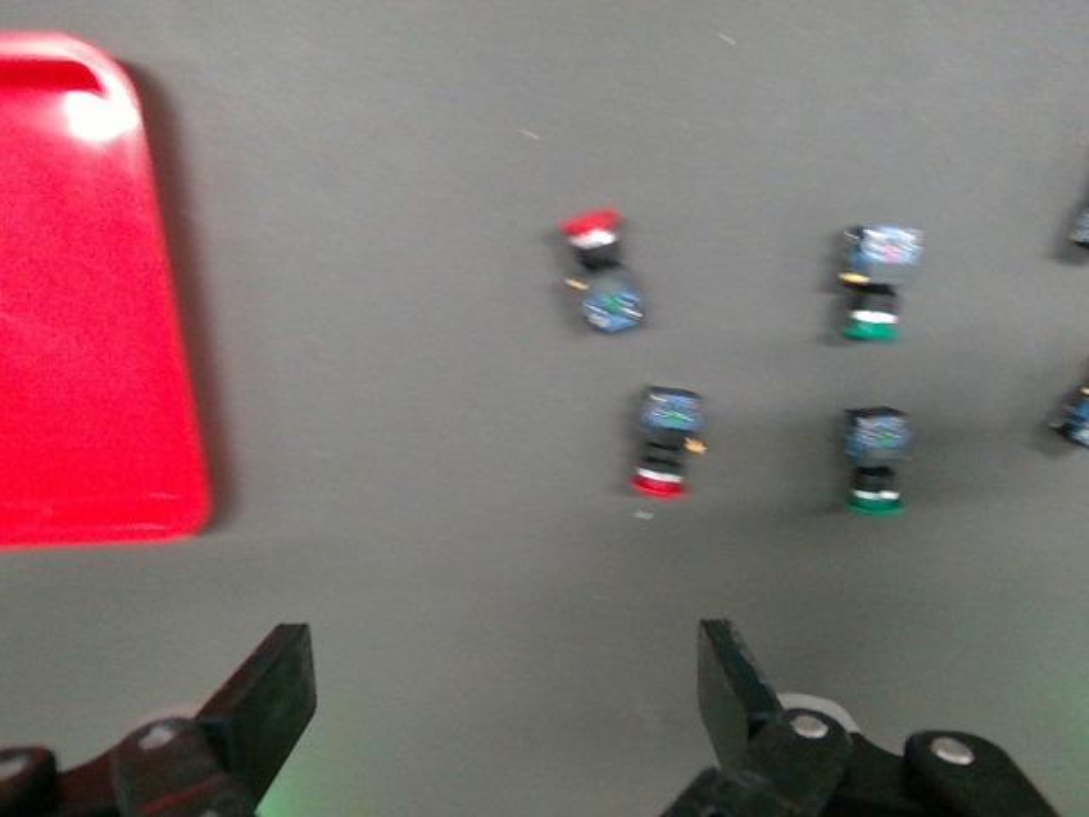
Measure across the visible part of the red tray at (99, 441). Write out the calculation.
Physical span ~ 33.0 cm
Opposite edges: (104, 53), (104, 542)
Apparent span = 542 - 53 = 489 px
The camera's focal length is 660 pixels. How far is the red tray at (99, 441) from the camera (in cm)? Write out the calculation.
Depth = focal length * physical span / apparent span = 660 * 33.0 / 489 = 44.5 cm
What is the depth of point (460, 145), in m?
0.443
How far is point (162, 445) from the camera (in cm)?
48.7
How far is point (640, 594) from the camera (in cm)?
53.5
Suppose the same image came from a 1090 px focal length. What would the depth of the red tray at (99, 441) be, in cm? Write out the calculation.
Depth = focal length * physical span / apparent span = 1090 * 33.0 / 489 = 73.6 cm
